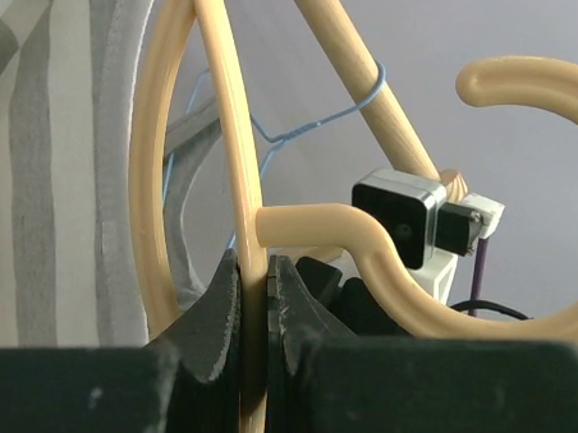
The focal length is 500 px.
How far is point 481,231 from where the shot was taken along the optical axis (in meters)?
0.246

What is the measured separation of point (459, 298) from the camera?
65.5 centimetres

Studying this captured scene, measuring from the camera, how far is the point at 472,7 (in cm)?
51.9

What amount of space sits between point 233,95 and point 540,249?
0.580 metres

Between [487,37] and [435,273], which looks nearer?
[435,273]

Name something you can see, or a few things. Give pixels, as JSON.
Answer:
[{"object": "beige hanger", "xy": [223, 82]}]

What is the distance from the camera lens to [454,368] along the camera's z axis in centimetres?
3.4

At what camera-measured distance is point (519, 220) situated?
0.594m

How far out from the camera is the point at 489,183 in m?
0.584

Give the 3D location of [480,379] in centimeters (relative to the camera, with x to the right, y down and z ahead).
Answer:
(1.3, 1.1, 3.4)

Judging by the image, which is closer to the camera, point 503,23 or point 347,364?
point 347,364

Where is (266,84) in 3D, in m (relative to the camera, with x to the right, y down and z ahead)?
(-0.027, -0.157, 0.592)

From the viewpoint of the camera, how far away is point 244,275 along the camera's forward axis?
0.396 feet

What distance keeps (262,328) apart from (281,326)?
2.8 centimetres

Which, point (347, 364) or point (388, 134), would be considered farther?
point (388, 134)

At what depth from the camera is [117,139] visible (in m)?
0.156

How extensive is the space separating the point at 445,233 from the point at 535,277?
0.440m

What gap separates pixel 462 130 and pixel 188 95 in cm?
32.8
